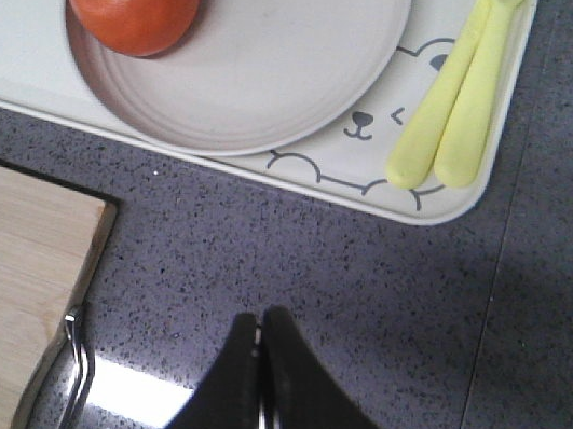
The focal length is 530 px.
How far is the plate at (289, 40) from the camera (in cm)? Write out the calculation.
Real size ≈ 17.6 cm
Opposite edges: (74, 58), (390, 58)
Size in pixels = 390 - 74 = 316 px
Distance = focal length * real size / size in pixels = 530 * 17.6 / 316 = 29.5 cm
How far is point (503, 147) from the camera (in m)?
0.290
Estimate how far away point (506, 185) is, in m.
0.286
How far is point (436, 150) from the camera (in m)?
0.286
